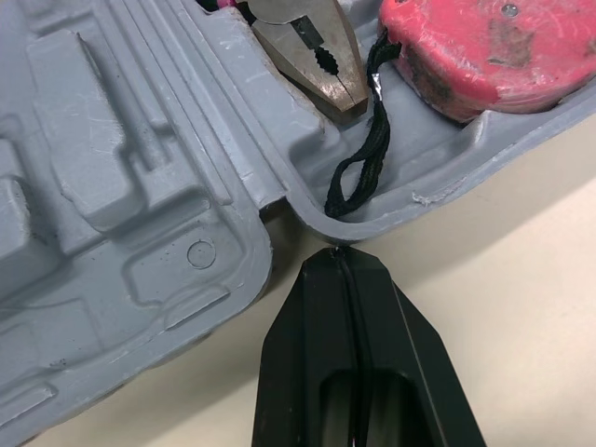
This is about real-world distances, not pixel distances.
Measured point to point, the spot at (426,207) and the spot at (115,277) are 8.2 centimeters apart.
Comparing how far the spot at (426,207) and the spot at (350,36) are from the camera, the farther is the spot at (350,36).
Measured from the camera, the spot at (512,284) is 9.9 centimeters away.
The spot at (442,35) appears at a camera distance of 10.2 centimeters.
